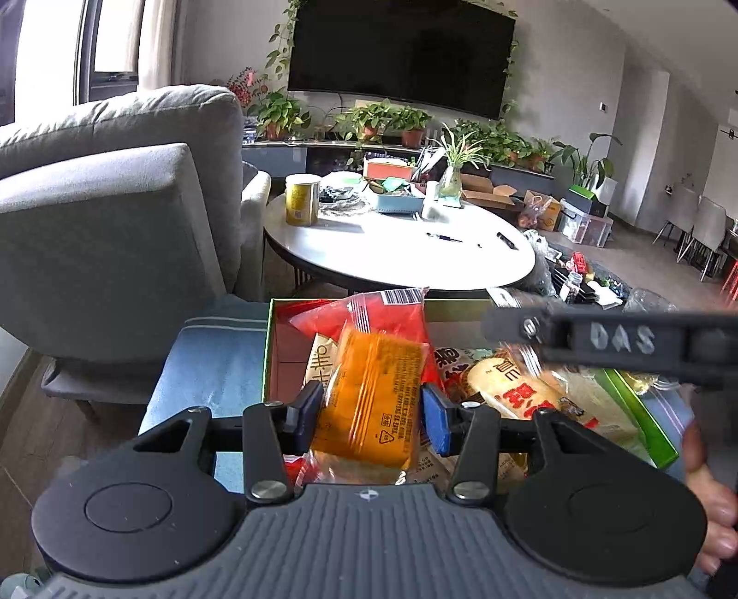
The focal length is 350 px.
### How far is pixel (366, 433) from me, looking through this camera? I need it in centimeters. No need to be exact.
Depth: 13 centimeters.

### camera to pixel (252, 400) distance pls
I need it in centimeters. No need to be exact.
Pixel (252, 400) sits about 26 centimeters away.

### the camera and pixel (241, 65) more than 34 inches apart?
Yes

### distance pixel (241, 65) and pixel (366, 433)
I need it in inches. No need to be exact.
Just about 97 inches.

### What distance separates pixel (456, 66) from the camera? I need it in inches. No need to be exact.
It's 80 inches away.

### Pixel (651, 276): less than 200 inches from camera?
Yes

